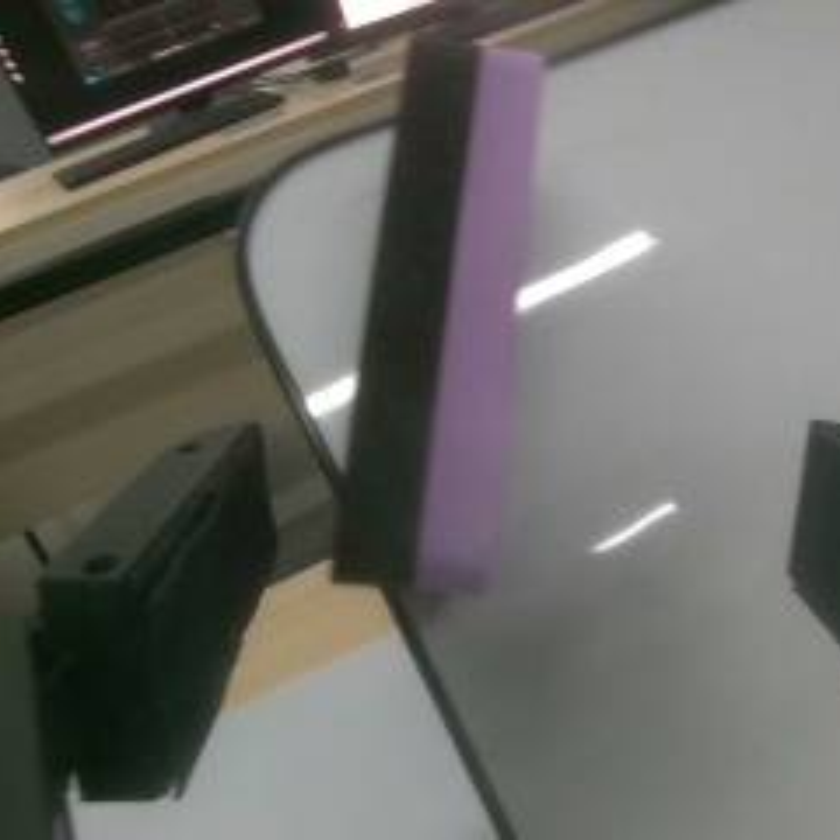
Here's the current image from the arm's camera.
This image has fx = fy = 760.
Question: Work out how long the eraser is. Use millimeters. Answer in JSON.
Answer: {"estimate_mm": 106}

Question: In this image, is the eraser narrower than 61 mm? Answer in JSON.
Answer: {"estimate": true}

